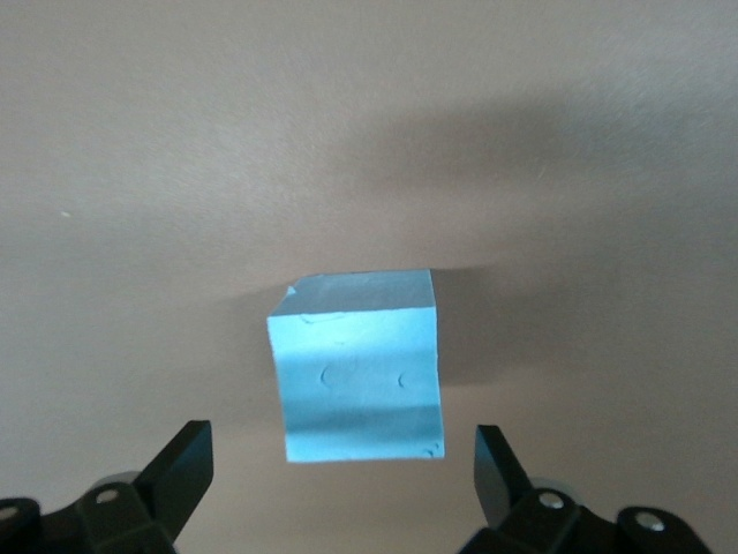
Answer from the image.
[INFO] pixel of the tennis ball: not in frame
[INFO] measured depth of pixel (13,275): 8.4 in
